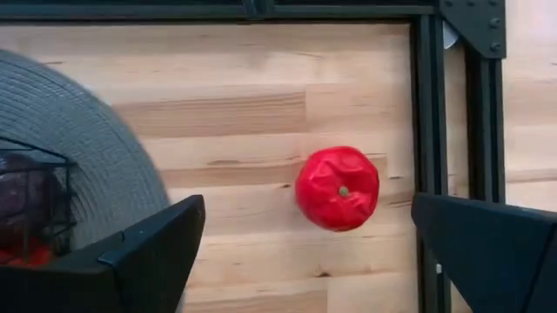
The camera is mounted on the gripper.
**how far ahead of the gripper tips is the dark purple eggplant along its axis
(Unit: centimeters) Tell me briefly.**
11.2 cm or so.

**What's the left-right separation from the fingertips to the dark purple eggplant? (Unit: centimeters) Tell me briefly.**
Around 22.3 cm left.

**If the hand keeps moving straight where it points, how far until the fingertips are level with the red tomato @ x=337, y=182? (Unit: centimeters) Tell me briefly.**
Roughly 9.8 cm.

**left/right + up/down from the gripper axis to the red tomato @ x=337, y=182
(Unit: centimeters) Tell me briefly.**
The gripper should go 2.9 cm right and 3.7 cm down.

